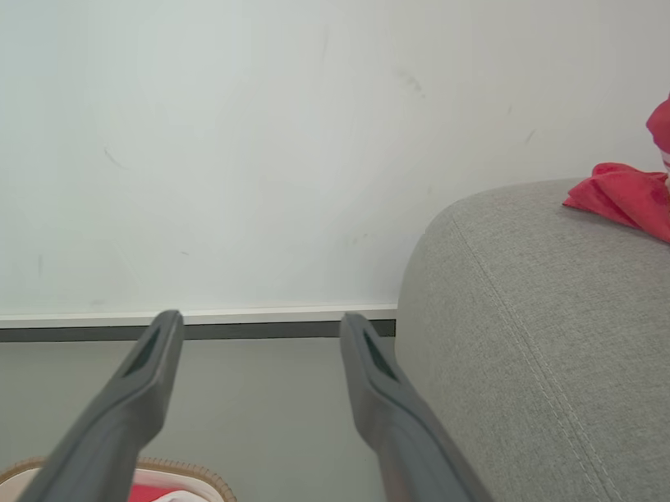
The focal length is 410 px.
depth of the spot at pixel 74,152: 55.3 cm.
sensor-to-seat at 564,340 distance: 27.4 cm.
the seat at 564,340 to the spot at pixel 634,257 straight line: 9.5 cm.
